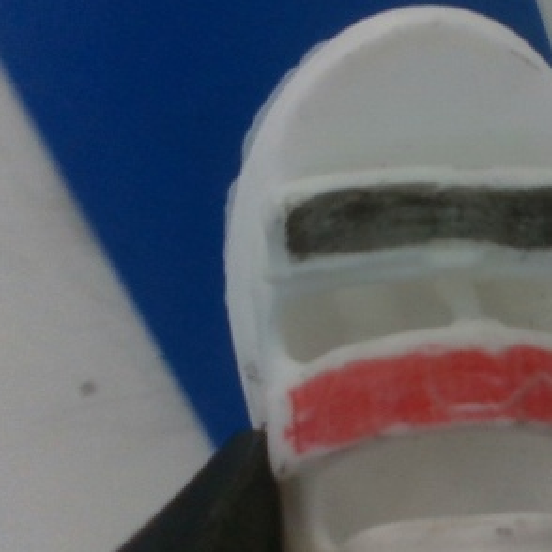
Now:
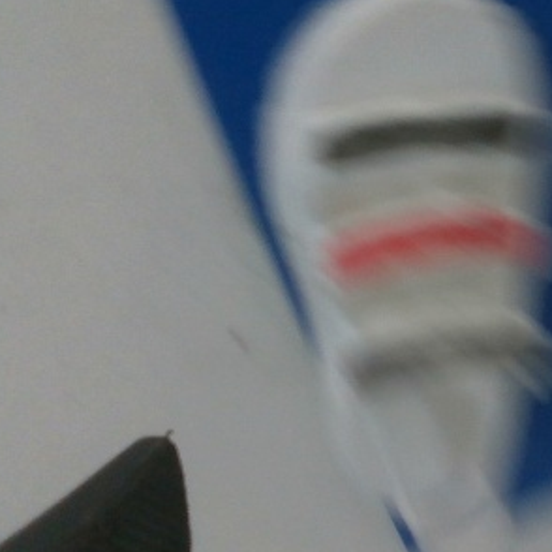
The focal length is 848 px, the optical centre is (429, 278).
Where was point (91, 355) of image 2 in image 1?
out of view
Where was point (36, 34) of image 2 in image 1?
out of view
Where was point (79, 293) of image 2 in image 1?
out of view
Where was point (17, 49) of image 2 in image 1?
out of view
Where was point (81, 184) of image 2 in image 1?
out of view
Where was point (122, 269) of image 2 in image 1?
out of view
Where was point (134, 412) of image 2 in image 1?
out of view
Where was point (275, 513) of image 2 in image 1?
out of view
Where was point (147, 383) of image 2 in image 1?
out of view
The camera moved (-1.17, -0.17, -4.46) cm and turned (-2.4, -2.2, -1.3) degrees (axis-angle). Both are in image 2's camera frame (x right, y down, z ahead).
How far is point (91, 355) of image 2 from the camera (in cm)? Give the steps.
In image 1: out of view, so can't triangulate
Depth by eye ≈ 20.7 cm
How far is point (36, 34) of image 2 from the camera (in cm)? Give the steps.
In image 1: out of view, so can't triangulate
Depth by eye ≈ 18.1 cm
